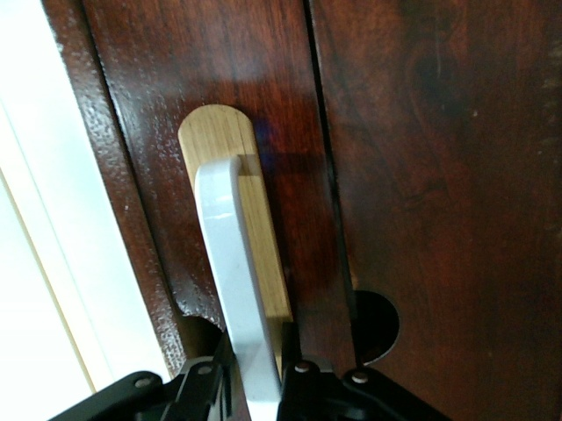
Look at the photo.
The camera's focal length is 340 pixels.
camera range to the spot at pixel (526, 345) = 16.7 centimetres
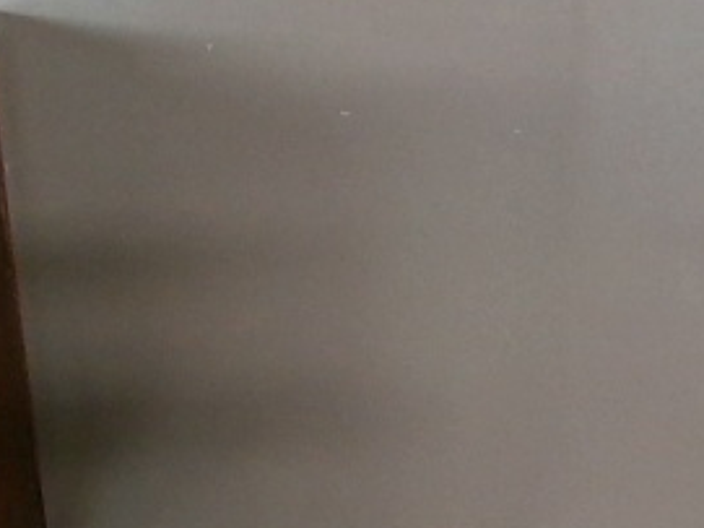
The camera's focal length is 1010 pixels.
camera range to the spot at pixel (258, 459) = 60.9 centimetres
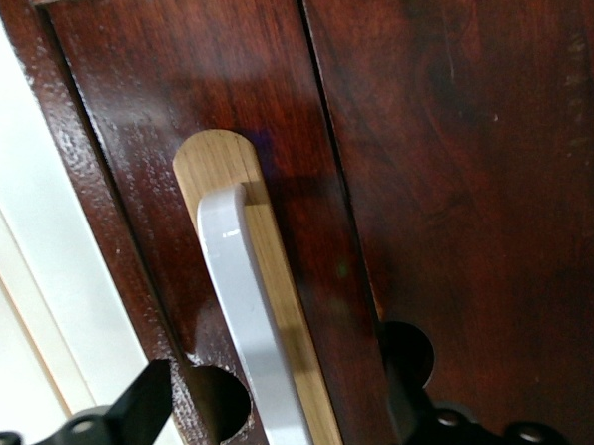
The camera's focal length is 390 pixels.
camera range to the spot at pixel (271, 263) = 14.7 centimetres
